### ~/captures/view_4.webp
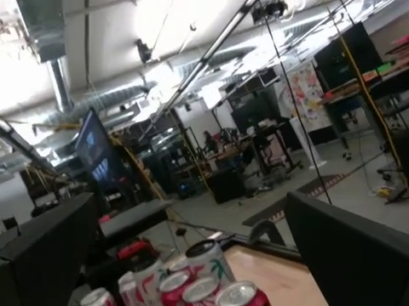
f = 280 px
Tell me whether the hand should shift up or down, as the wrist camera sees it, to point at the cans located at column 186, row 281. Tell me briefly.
Needs to go down.

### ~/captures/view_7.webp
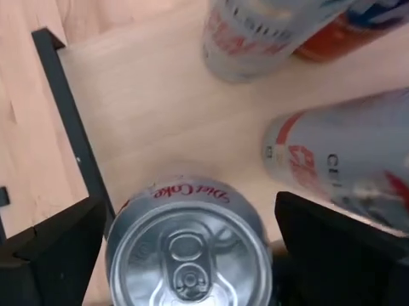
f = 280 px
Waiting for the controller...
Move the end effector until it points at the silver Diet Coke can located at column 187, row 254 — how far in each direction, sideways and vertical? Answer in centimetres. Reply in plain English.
Needs 0.4 cm left and 0.3 cm down to point at the silver Diet Coke can located at column 187, row 254.

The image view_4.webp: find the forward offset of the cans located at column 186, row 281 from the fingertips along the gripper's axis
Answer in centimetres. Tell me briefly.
Roughly 24.0 cm.

